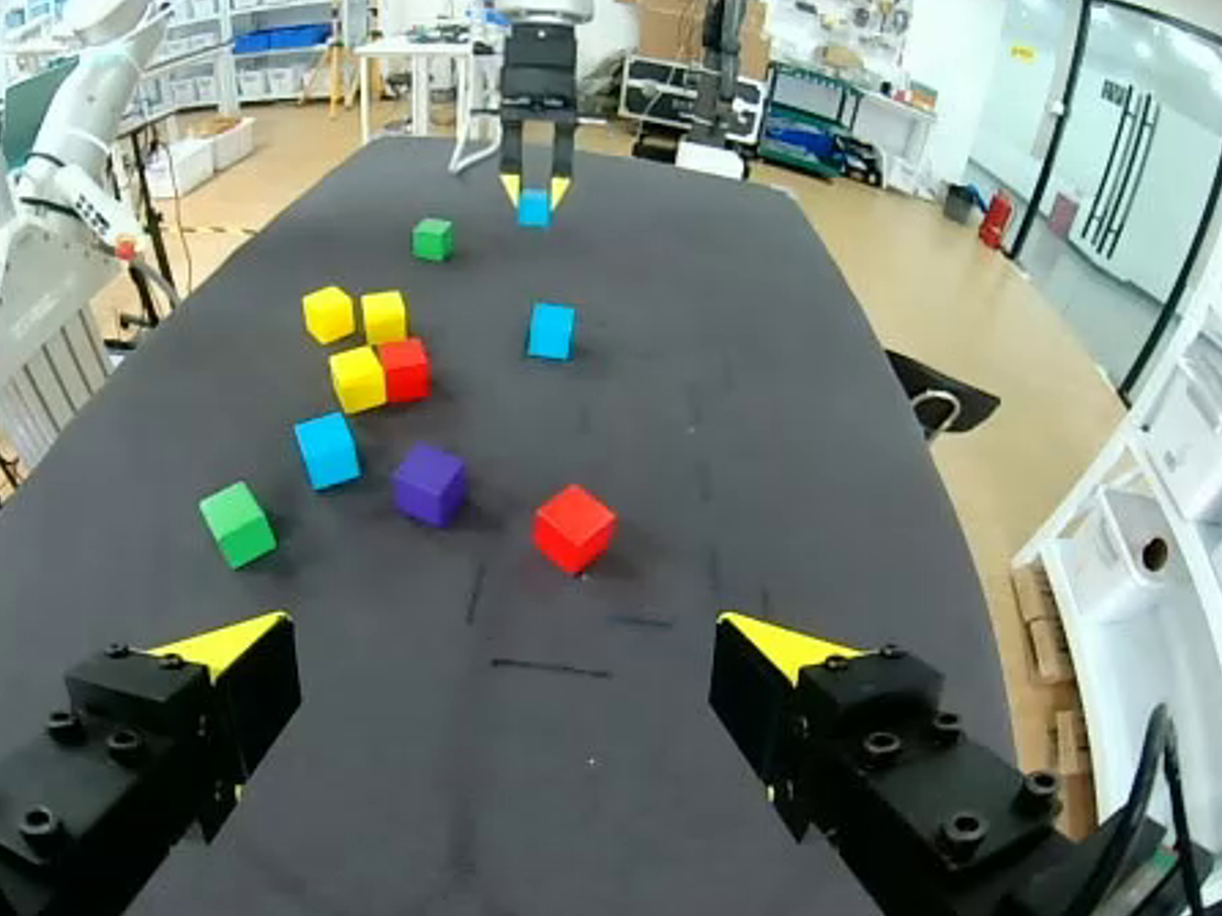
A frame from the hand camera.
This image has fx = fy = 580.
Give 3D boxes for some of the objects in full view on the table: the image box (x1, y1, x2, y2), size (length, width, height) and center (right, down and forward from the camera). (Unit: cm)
- green cube: [200, 481, 276, 569]; [3.3, 3.1, 3.0]; [-19.5, 4.2, 26.2] cm
- red cube: [533, 484, 618, 574]; [3.4, 3.2, 2.6]; [-1.9, 4.1, 30.4] cm
- purple cube: [394, 443, 467, 528]; [3.4, 3.0, 2.9]; [-9.7, 1.9, 30.6] cm

